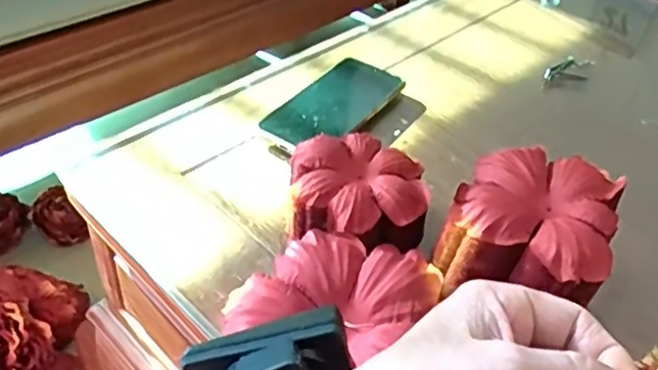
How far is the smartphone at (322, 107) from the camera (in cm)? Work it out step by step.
Opposite edges: (258, 127), (405, 83)
Real size parallel to the image plane ~ 14.5 cm
Size in pixels = sqrt((405 - 258)**2 + (127 - 83)**2) = 153 px
Focal length ~ 650 px
Distance from the camera = focal length * real size / size in pixels = 650 * 14.5 / 153 = 61.6 cm
